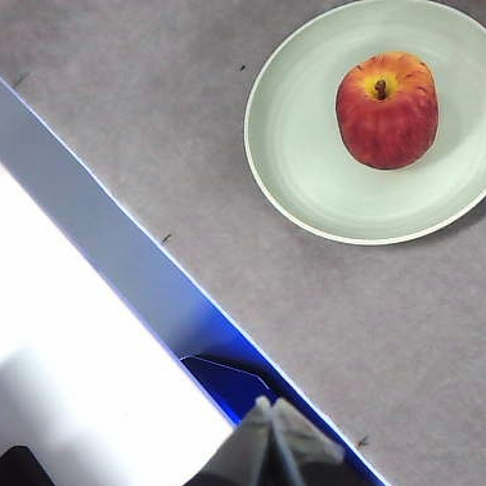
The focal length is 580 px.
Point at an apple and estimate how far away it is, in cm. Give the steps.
Location: (386, 95)
Opposite edges: (379, 54), (395, 167)
Size in the image = √((395 − 379)² + (167 − 54)²) = 114 px
True size ≈ 7.4 cm
Depth = focal length × true size ÷ size in the image = 580 × 7.4 ÷ 114 = 37.6 cm
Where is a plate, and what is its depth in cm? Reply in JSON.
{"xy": [343, 199], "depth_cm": 43.6}
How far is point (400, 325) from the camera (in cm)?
40.7
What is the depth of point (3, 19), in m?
0.551
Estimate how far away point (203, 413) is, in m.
0.417
